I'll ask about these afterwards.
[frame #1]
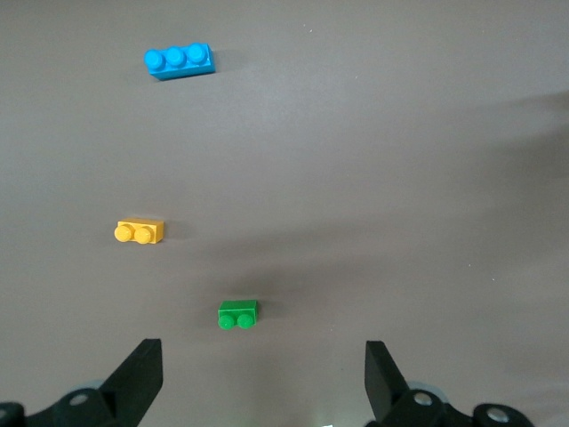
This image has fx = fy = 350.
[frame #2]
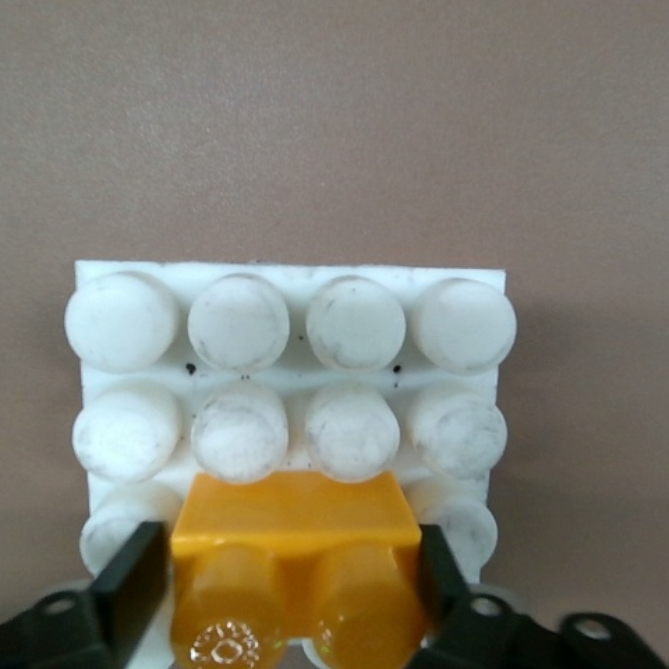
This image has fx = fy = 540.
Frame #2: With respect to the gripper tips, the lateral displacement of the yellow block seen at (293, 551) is 0.1 inches right.
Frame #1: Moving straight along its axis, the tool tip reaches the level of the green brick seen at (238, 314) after 16.2 inches.
